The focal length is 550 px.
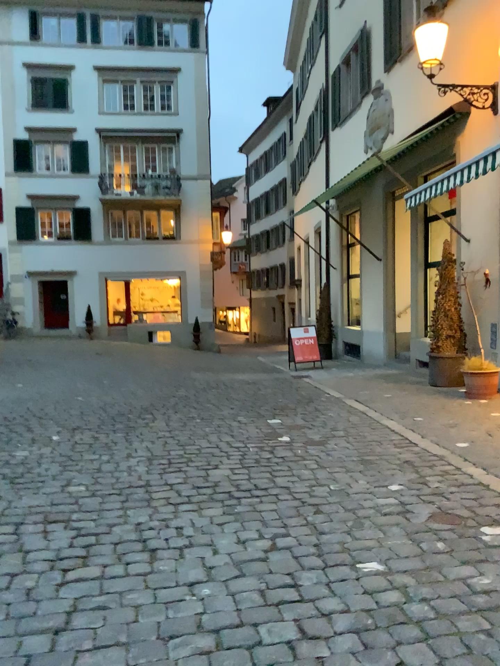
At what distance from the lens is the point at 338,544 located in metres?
2.93

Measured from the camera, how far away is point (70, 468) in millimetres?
4207

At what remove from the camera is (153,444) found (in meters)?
4.89

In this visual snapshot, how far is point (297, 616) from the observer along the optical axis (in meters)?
2.26

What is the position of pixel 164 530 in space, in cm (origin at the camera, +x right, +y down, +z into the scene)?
(-48, 116, 311)

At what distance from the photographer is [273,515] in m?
3.34

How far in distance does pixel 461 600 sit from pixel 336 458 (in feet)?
7.17

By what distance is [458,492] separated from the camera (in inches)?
146

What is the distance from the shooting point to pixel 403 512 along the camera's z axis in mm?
3352

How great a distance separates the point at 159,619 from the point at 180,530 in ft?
2.86

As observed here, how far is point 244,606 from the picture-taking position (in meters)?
2.34

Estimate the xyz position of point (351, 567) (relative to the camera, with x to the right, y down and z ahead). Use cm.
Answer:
(50, 117, 267)

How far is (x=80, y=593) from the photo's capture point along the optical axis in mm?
2443

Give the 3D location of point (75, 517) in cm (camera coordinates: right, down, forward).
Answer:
(-104, 115, 330)
